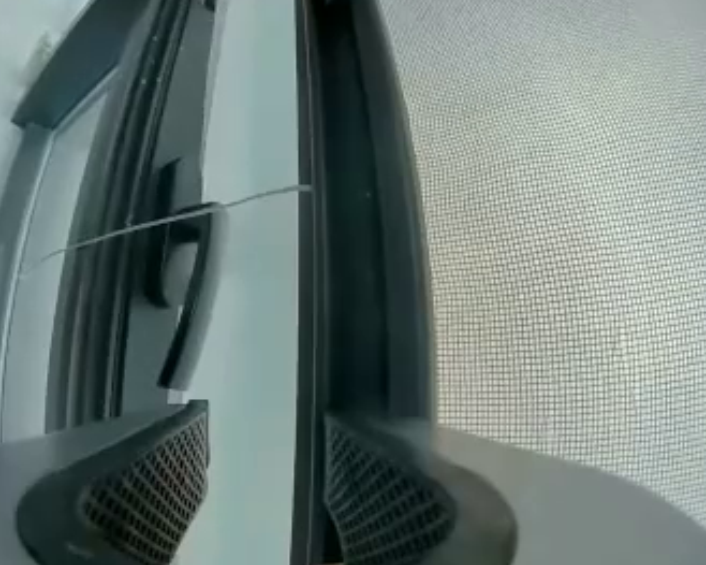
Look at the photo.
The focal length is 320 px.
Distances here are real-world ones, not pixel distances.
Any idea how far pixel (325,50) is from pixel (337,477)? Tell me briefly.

Approximately 0.177 m.

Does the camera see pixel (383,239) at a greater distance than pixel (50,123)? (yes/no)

no

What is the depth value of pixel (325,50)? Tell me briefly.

Maybe 0.131 m.

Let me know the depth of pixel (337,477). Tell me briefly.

Somewhere near 0.104 m.

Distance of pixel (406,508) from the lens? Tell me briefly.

About 0.077 m.

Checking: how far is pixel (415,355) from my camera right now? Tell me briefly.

0.117 m from the camera.

